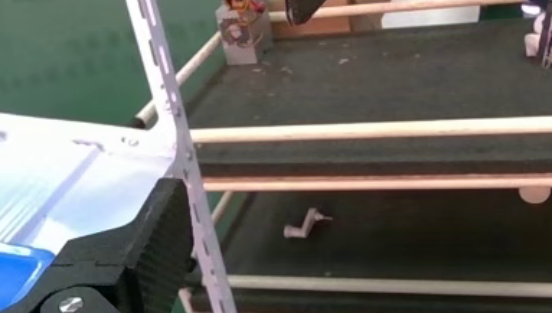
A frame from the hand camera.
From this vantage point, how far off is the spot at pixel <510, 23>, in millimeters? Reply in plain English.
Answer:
The depth of the spot at pixel <510, 23> is 1585 mm.
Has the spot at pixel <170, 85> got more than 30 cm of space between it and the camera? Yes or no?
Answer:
yes
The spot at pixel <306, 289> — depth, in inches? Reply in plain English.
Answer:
Seen from the camera, the spot at pixel <306, 289> lies at a depth of 55 in.
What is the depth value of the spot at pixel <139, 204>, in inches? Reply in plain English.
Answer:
Seen from the camera, the spot at pixel <139, 204> lies at a depth of 25 in.
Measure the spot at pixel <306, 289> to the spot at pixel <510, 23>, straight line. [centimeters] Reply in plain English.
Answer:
Measured point to point, the spot at pixel <306, 289> and the spot at pixel <510, 23> are 86 cm apart.
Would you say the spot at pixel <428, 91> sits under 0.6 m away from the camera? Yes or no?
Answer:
no
